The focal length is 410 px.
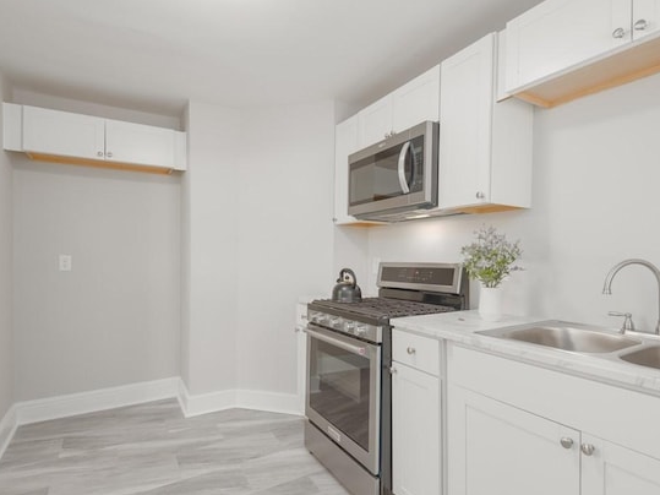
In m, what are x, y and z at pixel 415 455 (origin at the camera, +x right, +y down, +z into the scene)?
(0.38, 0.93, 1.82)

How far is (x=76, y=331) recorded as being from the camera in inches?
133

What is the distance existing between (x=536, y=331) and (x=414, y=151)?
111 cm

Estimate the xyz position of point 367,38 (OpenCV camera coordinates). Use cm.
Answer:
(22, -118, 232)

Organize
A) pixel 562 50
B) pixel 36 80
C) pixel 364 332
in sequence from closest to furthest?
pixel 562 50 < pixel 364 332 < pixel 36 80

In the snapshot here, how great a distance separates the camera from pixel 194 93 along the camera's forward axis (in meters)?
3.19

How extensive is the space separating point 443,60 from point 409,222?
3.43 ft

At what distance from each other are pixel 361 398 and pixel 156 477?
1291mm

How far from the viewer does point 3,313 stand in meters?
2.84

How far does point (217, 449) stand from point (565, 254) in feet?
7.78

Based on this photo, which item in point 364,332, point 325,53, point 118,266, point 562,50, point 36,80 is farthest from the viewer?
point 118,266

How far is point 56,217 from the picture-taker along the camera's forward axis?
3317mm

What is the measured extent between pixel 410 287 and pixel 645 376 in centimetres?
165

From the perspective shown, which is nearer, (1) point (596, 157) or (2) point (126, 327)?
(1) point (596, 157)

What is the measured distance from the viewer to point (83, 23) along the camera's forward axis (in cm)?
225

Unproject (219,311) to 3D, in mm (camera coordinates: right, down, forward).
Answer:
(-901, 529, 3437)

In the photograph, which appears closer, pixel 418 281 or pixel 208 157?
pixel 418 281

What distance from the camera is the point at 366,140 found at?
2809mm

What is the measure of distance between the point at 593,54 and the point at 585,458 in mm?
1379

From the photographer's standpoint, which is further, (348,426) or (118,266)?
(118,266)

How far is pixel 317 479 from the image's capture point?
232cm

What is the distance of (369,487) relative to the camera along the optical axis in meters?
1.99

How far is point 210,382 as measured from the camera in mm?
3381
